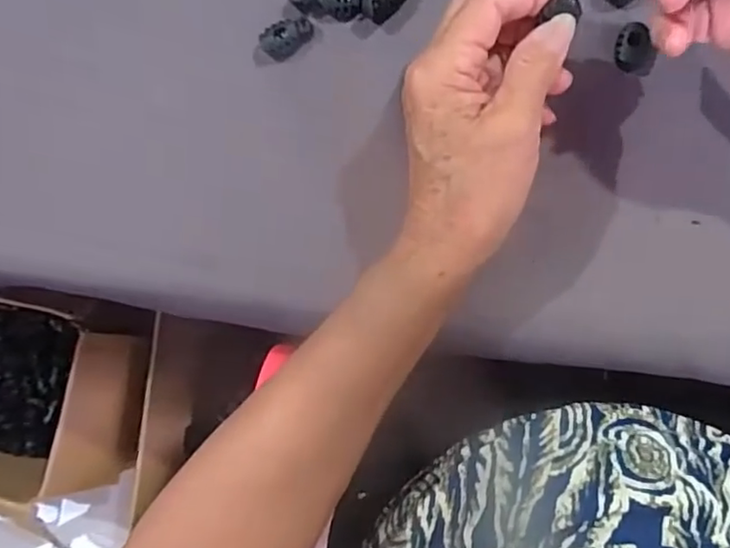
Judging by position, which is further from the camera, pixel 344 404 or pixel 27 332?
pixel 27 332

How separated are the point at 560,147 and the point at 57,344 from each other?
2.373ft

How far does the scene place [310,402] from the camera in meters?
0.282

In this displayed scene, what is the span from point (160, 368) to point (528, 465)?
0.535m

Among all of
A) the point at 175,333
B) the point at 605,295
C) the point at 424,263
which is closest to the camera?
the point at 424,263

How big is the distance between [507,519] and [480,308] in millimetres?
106

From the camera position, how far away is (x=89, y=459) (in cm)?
75.2

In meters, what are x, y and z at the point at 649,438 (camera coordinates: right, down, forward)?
(0.152, 0.088, 0.297)

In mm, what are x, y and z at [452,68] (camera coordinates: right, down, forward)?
(38, -85, 254)

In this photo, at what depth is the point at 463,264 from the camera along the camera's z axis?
26.4 centimetres

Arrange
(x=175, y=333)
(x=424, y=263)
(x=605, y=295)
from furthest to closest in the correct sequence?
(x=175, y=333), (x=605, y=295), (x=424, y=263)

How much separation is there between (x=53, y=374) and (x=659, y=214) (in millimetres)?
778

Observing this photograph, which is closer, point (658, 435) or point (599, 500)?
point (599, 500)

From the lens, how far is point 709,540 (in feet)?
0.821

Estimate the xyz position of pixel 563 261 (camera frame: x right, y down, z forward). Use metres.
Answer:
(0.104, -0.007, 0.301)

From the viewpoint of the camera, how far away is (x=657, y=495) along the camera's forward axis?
26.3cm

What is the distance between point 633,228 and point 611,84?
0.257ft

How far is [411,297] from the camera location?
26.8cm

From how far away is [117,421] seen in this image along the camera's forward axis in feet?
2.535

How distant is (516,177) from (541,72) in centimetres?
4.7

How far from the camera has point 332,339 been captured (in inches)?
11.11

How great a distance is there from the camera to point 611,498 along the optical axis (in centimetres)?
26.7

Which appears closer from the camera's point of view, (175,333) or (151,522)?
(151,522)
